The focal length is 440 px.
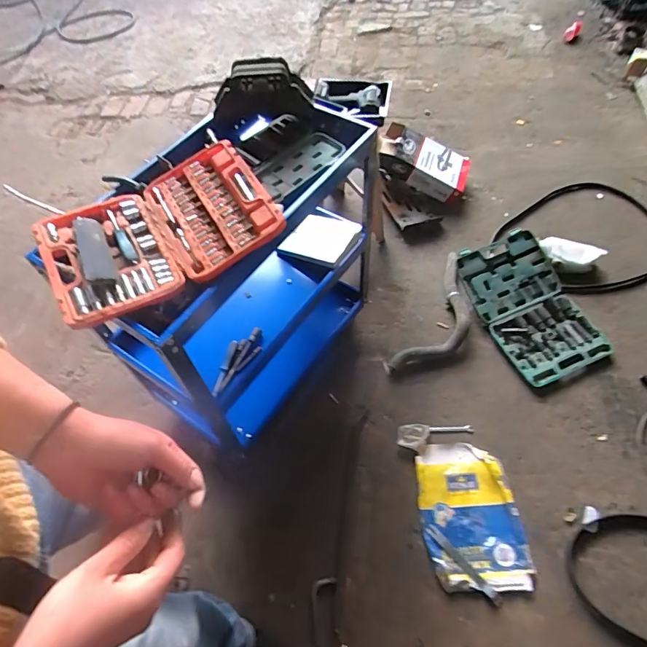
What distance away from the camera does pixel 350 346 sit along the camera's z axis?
4.782ft

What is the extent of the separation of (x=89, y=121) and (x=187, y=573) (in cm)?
215.9

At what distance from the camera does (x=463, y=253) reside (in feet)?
5.02

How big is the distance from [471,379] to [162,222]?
101.2 centimetres

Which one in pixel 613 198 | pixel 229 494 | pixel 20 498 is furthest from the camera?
pixel 613 198

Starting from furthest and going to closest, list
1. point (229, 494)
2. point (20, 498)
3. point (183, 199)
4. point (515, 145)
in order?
point (515, 145), point (229, 494), point (183, 199), point (20, 498)

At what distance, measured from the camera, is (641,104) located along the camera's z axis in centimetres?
213.0

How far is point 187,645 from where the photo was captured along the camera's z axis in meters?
0.70

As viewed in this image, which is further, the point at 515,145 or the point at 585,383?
the point at 515,145

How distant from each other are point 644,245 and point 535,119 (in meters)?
0.89

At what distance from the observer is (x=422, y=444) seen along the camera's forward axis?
125.7cm

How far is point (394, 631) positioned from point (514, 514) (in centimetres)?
41.2

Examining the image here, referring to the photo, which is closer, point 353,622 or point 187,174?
point 187,174

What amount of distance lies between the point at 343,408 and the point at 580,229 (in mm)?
1199

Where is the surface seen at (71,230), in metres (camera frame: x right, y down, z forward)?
(-0.437, -0.161, 0.769)

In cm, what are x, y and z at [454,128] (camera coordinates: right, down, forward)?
(64.3, -95.8, 217.4)

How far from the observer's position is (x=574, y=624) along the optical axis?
1009mm

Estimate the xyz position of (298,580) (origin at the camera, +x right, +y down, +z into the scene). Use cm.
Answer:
(-6.3, 64.4, 110.9)

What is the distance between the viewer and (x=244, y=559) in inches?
44.95

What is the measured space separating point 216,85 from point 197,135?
5.284 feet

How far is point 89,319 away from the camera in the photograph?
0.69 m

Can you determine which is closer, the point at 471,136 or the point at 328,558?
the point at 328,558

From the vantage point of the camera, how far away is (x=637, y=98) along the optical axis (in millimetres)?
2121
